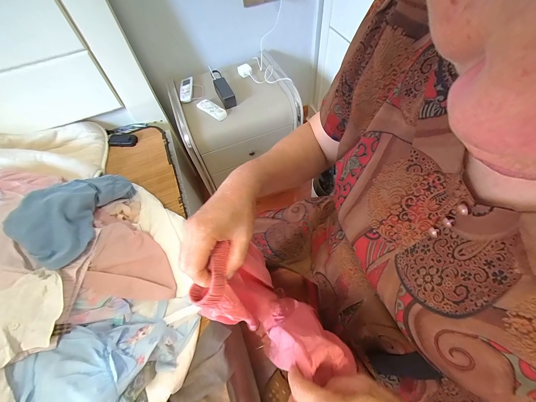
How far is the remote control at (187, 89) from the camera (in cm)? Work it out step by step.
Opposite edges: (188, 77), (186, 103)
Real size across the view ≈ 10.9 cm
Apparent size = √((188 - 186)² + (103 - 77)²) = 26 px
Focal length ≈ 230 px
Distance = focal length × real size / apparent size = 230 × 10.9 / 26 = 96.4 cm
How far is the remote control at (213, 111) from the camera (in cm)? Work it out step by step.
Opposite edges: (199, 101), (226, 118)
Real size across the view ≈ 12.3 cm
Apparent size = √((226 - 199)² + (118 - 101)²) = 32 px
Distance = focal length × real size / apparent size = 230 × 12.3 / 32 = 88.4 cm
